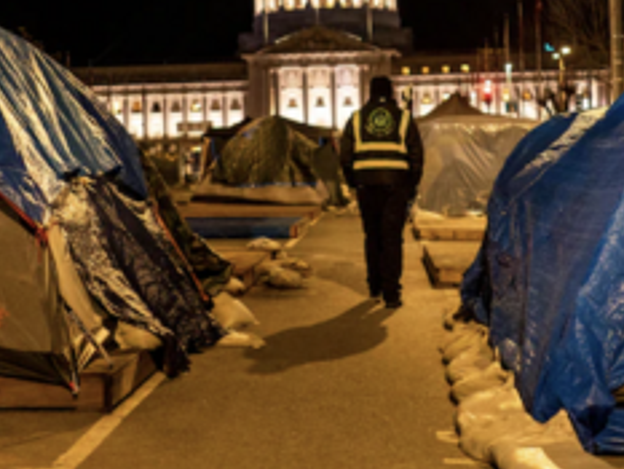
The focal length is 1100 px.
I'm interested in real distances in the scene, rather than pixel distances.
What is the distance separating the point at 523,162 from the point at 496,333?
1.81 meters

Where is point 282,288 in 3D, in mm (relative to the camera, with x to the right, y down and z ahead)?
(-295, 537, 11382)

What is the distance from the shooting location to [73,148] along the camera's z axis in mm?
7457

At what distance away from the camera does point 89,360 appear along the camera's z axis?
21.4 ft

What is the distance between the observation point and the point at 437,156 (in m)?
21.3

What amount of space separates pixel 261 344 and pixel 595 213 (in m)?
3.54

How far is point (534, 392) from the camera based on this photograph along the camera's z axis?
5239 mm

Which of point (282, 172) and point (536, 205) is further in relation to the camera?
point (282, 172)

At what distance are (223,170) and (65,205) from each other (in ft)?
68.1

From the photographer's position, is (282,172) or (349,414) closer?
(349,414)

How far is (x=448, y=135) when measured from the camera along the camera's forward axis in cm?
2131

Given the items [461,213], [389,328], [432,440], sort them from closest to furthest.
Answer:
[432,440] → [389,328] → [461,213]

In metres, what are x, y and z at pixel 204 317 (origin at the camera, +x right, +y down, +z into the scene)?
(-0.77, 0.59, 8.12)

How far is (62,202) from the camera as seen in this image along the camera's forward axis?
6.71m

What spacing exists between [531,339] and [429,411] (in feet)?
3.06

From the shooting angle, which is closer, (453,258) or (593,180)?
(593,180)

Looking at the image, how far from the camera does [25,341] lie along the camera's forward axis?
21.0 feet

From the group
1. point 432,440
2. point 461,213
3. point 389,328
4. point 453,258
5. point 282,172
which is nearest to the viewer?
point 432,440

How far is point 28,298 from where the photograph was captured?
640 cm

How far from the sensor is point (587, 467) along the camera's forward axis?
187 inches

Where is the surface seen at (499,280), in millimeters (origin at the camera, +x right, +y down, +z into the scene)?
(1332, 319, 7844)

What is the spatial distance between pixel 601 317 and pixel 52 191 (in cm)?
330

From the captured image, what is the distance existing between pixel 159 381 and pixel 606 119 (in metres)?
3.21
